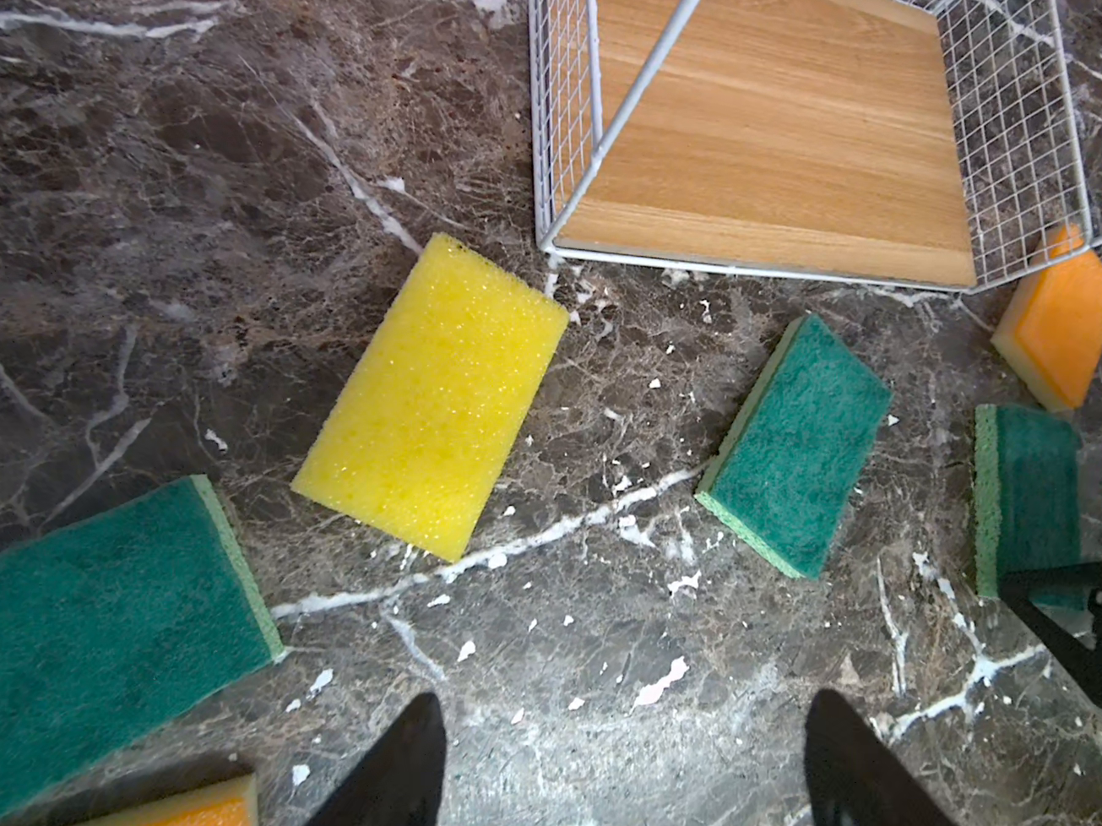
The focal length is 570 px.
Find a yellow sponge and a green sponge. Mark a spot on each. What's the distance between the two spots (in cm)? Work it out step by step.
Yellow sponge: at (409, 453), depth ≈ 22.8 cm
Green sponge: at (14, 669), depth ≈ 17.7 cm
Offset across the image ≈ 11.9 cm
Depth offset = 22.8 - 17.7 = 5.1 cm
Distance = √(offset across the image² + depth offset²) = √(11.9² + 5.1²) = 12.9 cm
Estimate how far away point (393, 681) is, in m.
0.232
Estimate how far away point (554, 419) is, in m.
0.274
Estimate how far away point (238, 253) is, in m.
0.236
